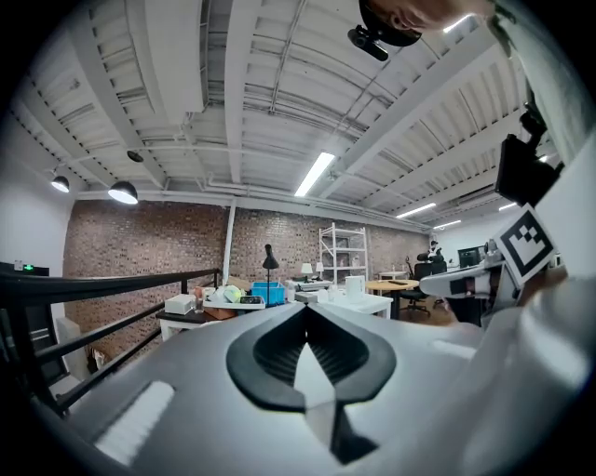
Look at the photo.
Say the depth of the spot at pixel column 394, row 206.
426 cm
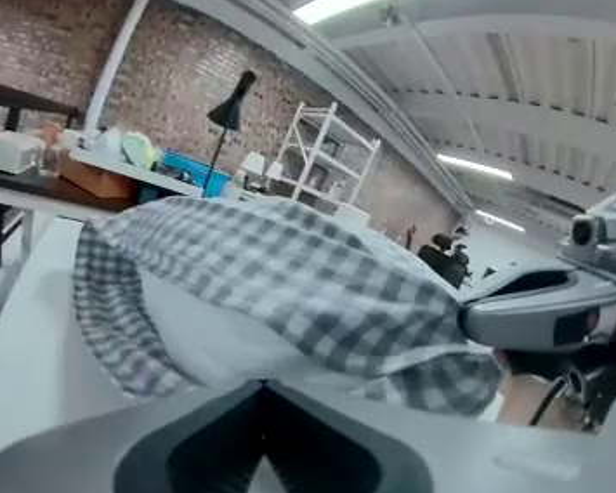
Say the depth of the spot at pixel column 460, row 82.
278 cm
